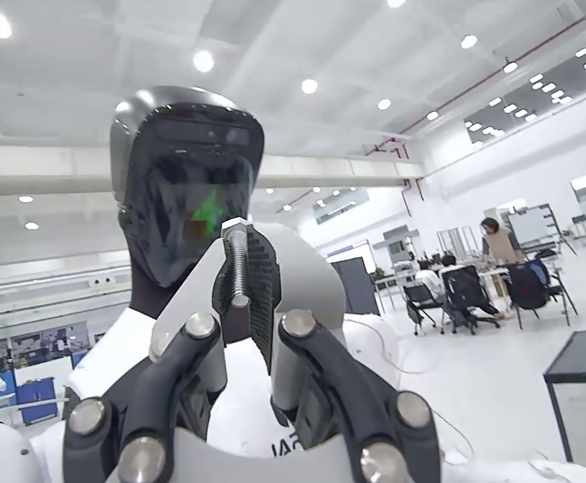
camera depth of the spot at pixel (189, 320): 8.5 cm.
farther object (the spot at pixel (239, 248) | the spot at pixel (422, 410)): The spot at pixel (239, 248).
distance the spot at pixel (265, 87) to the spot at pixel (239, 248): 427.5 cm.
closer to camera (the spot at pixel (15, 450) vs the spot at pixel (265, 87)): The spot at pixel (15, 450).
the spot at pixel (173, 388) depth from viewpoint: 7.0 cm.
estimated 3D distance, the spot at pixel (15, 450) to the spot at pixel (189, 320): 30.0 cm.
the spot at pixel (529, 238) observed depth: 379.8 cm.
